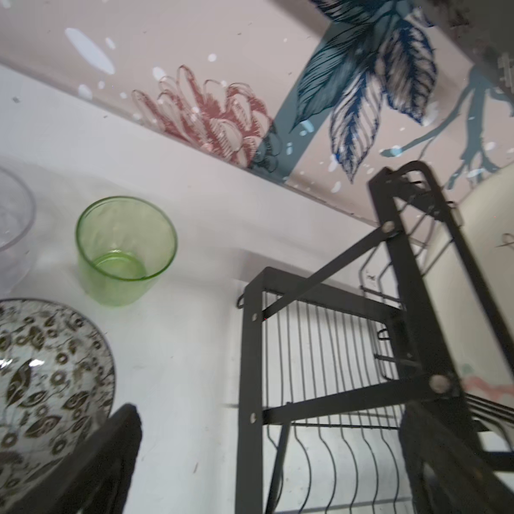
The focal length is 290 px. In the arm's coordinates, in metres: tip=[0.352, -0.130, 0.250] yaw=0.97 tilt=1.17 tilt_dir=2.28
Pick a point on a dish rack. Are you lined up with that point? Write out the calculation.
Dish rack: pixel (322, 363)
Spot straight below the gripper: (128, 457)
Offset right in the image: about 0.224 m
Offset up in the image: about 0.103 m
Image right, in the arm's axes = (cos(yaw), sin(yaw)) = (cos(0.97), sin(0.97)) = (0.565, 0.825)
Image up, in the arm's axes = (-sin(yaw), cos(yaw)) = (-0.825, 0.565)
Move = offset right * image right + offset up * image up = 0.224 * (0.565, 0.825) + 0.103 * (-0.825, 0.565) = (0.042, 0.243) m
Target = tip + move = (0.352, -0.130) + (0.042, 0.243) = (0.394, 0.113) m
Distance to move = sqrt(0.042^2 + 0.243^2) = 0.247 m
Lined up (within 0.02 m)? 0.247 >= 0.02, so no
